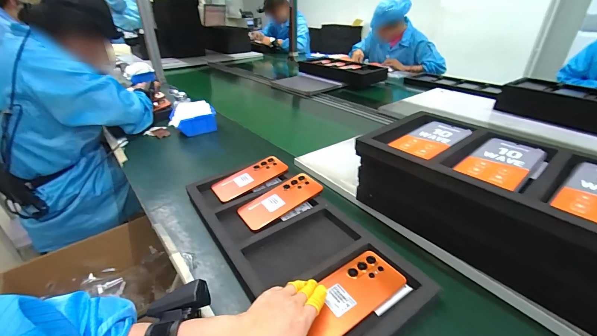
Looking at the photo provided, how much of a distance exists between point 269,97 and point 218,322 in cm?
132.3

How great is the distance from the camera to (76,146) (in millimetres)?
928

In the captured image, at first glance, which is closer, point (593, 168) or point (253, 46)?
point (593, 168)

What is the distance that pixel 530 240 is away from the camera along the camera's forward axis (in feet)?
1.09

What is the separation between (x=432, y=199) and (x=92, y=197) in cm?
109.5

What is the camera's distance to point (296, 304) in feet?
1.11

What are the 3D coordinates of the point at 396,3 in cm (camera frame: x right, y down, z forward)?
(57.3, -96.4, 167.0)

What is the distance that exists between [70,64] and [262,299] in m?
0.88

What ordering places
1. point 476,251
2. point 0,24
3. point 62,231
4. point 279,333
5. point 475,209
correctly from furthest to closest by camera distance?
point 0,24 → point 62,231 → point 476,251 → point 475,209 → point 279,333

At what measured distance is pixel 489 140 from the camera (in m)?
0.47

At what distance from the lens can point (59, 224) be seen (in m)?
1.00

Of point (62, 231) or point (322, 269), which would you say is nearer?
point (322, 269)

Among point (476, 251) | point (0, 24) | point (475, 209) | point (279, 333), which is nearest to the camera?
point (279, 333)

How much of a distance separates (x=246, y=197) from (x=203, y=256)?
0.15 metres

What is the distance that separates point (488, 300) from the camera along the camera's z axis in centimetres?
40.2

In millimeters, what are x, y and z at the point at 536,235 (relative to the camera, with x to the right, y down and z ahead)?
(268, 76, 321)

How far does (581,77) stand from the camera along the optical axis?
1264 mm

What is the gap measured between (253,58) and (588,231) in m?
2.21

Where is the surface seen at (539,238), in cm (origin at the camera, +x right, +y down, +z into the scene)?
(27.1, 8.0, 32.1)

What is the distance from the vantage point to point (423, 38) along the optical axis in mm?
1793

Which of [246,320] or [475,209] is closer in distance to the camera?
[246,320]

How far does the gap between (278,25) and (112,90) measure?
6.081 feet

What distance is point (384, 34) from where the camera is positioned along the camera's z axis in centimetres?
177.5
